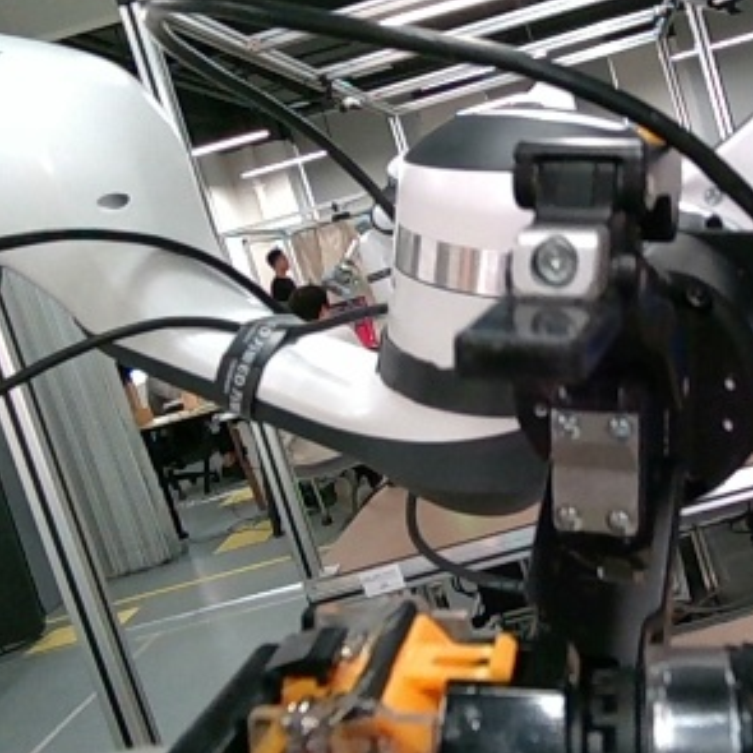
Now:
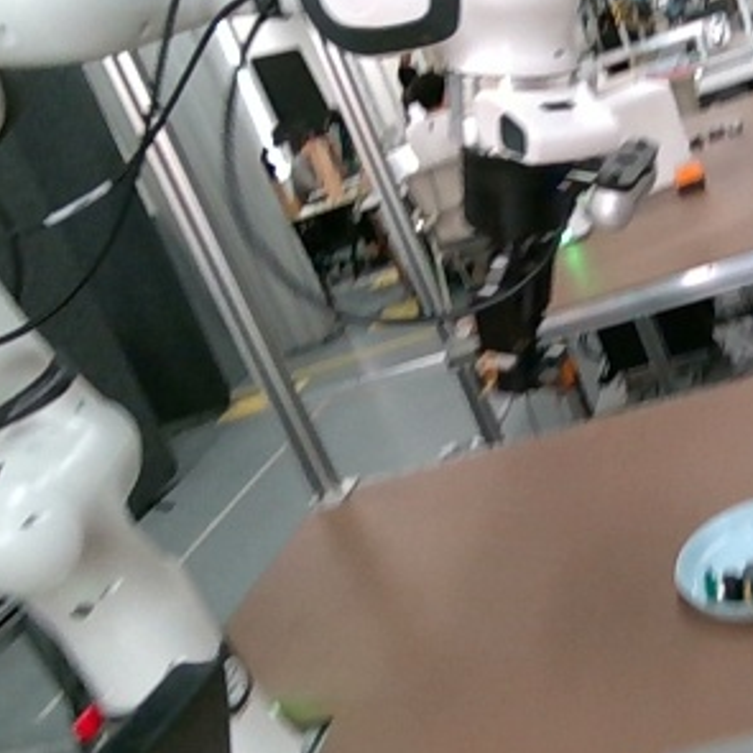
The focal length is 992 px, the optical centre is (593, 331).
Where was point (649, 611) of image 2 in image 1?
out of view
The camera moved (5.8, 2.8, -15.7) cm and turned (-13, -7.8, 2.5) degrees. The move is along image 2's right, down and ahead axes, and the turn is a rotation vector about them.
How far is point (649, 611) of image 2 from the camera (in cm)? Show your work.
In image 1: out of view, so can't triangulate
Depth ≈ 99.0 cm
